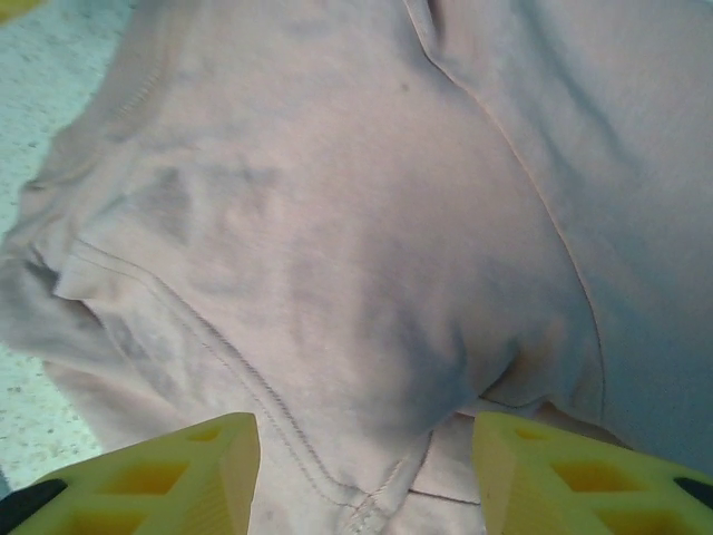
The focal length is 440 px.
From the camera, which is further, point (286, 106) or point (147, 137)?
point (147, 137)

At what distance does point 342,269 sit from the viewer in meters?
0.159

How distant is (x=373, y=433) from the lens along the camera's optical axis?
147mm

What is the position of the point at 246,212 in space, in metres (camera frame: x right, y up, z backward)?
(-0.046, 0.025, -0.181)

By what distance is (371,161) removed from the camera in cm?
15.9

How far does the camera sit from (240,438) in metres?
0.082

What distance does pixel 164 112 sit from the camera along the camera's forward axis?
0.209 m

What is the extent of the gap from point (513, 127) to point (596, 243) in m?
0.046

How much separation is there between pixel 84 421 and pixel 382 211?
17.4 centimetres

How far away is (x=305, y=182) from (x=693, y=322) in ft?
0.439

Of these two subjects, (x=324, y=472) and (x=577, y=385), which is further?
(x=324, y=472)

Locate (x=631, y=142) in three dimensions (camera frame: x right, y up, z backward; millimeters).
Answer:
(82, 39, -129)

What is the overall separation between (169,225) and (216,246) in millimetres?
23

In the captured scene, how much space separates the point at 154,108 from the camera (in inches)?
8.36

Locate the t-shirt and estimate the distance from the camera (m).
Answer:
(368, 223), 0.158 m

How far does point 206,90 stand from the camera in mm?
200

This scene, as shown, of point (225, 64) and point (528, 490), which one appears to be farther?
point (225, 64)

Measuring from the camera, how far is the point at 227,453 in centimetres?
7.5
